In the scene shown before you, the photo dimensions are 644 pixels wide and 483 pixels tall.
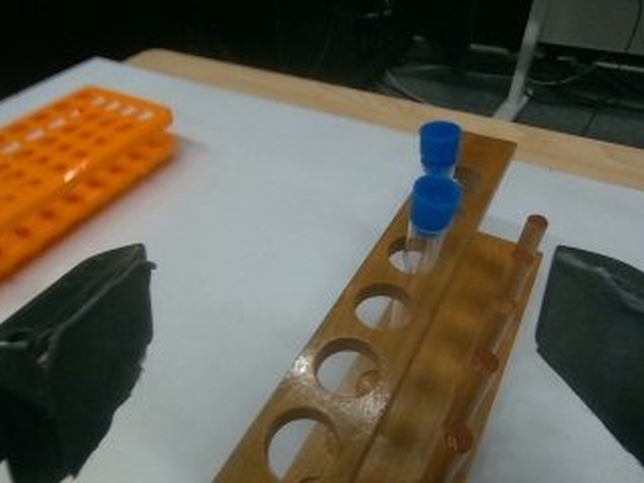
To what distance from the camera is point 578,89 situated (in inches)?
67.56

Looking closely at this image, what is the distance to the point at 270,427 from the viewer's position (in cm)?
13.5

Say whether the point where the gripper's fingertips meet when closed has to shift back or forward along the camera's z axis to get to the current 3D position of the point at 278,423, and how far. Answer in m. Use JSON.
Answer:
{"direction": "forward", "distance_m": 0.026}

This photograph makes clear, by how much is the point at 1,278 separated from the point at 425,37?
193.9 centimetres

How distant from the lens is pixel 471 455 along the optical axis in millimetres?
195

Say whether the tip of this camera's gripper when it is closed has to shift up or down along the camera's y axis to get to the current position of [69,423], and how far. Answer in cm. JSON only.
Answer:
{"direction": "down", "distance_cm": 1.8}

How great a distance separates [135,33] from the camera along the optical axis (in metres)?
1.341

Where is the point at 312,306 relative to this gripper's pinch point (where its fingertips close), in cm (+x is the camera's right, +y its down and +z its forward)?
(-0.9, 3.2, 16.1)

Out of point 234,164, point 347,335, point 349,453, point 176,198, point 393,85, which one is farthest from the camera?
point 393,85

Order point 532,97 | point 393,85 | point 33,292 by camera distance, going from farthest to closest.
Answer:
point 393,85 > point 532,97 > point 33,292

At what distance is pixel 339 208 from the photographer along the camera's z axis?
1.115ft

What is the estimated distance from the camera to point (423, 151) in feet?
0.595

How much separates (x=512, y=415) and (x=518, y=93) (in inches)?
63.39

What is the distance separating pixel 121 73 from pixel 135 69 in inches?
0.75

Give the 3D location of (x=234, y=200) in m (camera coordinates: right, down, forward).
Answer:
(-0.072, -0.034, 0.354)

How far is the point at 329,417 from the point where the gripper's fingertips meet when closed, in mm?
52

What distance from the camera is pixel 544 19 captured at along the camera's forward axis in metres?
1.439

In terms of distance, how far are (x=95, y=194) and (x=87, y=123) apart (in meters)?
0.073

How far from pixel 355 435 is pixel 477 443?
0.093 metres

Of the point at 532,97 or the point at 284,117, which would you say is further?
the point at 532,97

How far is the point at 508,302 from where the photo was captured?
0.597 ft

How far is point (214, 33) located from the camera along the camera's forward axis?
1.533 m

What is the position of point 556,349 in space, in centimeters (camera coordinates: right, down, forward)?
(4.6, 2.1, 8.7)

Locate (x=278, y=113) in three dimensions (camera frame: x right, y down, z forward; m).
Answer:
(-0.046, -0.133, 0.454)

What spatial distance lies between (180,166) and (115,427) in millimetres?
240

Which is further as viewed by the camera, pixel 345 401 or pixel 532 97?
pixel 532 97

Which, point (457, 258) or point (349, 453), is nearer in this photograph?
point (349, 453)
